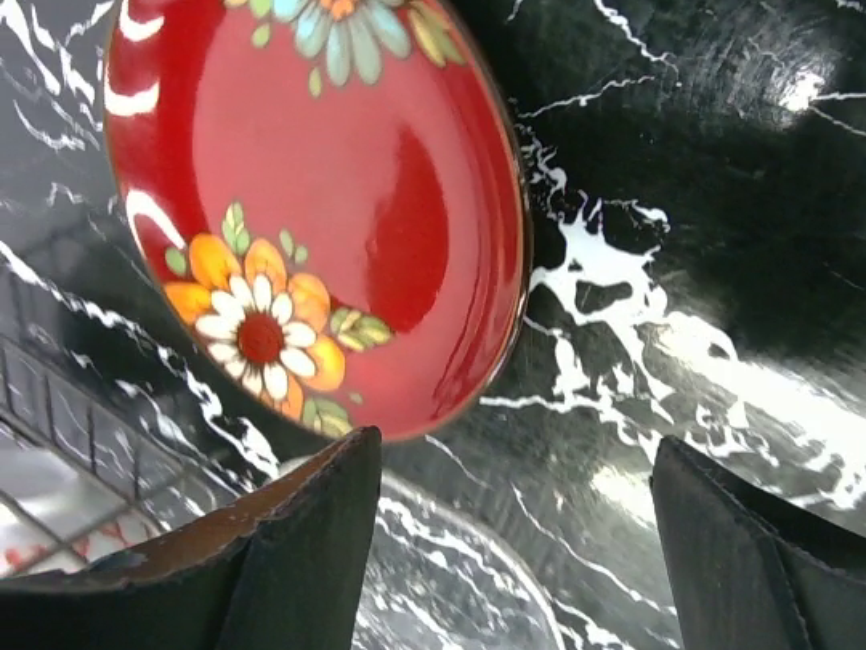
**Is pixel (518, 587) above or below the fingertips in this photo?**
Pixel (518, 587) appears below the fingertips in the photo.

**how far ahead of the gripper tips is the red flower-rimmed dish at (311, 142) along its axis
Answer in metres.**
Approximately 0.092 metres.

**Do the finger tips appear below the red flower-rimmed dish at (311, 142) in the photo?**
Yes.

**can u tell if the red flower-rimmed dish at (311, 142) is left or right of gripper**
Confirmed: left.

